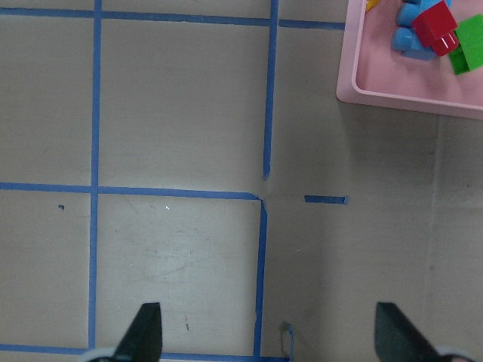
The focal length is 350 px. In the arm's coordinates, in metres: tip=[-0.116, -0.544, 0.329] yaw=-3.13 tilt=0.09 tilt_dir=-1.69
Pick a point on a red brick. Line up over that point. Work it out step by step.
Red brick: pixel (438, 26)
Going straight down, the gripper lands at: (251, 217)
Error right in the picture ≈ 0.225 m
Error up in the picture ≈ 0.235 m
Picture right, in the arm's axes = (cos(yaw), sin(yaw)) = (cos(-3.13), sin(-3.13)) = (-1.000, -0.012)
Picture up, in the arm's axes = (-sin(yaw), cos(yaw)) = (0.012, -1.000)
Move = error right × picture right + error up × picture up = 0.225 × (-1.000, -0.012) + 0.235 × (0.012, -1.000) = (-0.222, -0.238) m
Goal = tip + move = (-0.116, -0.544) + (-0.222, -0.238) = (-0.338, -0.782) m
Length of the move = √((-0.222)² + (-0.238)²) = 0.325 m
Lined up before moving (within 0.02 m)? 0.325 ≥ 0.02, so no
